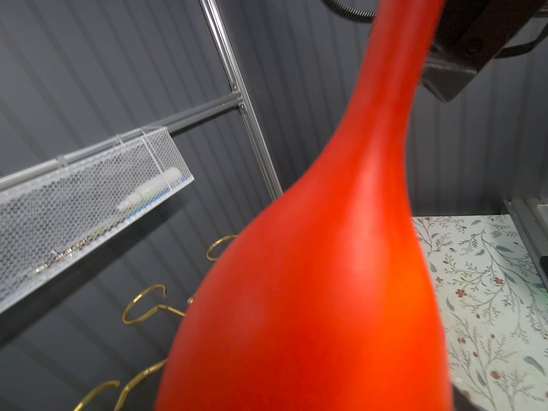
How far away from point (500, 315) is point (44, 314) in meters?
0.79

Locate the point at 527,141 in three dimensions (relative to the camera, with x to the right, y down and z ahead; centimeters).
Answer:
(61.3, -14.6, 49.8)

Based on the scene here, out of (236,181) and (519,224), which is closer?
(519,224)

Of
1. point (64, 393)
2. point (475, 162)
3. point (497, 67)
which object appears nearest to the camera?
point (64, 393)

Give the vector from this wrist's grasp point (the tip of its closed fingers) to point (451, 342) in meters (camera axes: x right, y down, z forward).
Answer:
(0.308, 0.178, 0.287)

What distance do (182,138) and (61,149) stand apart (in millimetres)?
242

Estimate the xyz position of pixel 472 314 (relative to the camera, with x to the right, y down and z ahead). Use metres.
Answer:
(0.377, 0.193, 0.400)

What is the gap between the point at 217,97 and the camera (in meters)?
0.74

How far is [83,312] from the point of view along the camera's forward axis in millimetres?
458

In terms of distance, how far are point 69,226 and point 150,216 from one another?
0.606ft

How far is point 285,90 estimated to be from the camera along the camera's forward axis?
28.67 inches

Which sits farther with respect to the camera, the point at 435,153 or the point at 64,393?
the point at 435,153

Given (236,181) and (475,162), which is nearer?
(475,162)

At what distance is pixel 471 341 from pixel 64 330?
0.71 meters

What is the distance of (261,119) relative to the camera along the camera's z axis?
823 mm

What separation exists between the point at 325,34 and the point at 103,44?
0.50 metres

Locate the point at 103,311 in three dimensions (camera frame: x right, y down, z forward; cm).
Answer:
(-32.6, 19.3, 48.2)

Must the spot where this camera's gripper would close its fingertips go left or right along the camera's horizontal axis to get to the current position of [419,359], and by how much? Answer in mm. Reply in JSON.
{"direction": "right", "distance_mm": 22}

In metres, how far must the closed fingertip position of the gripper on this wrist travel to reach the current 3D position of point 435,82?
0.13

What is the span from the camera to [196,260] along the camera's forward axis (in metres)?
0.66

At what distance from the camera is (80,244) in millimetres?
366

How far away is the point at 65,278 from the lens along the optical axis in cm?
43.9

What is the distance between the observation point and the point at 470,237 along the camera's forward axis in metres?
0.53

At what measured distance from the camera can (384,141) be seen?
4.9cm

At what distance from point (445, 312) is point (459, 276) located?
9.6cm

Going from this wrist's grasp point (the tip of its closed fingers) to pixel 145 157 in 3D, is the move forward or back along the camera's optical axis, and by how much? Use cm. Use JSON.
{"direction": "forward", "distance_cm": 34.0}

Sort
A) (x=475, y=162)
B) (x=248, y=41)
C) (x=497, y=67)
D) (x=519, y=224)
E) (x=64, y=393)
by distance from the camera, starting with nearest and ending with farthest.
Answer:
(x=64, y=393), (x=497, y=67), (x=519, y=224), (x=475, y=162), (x=248, y=41)
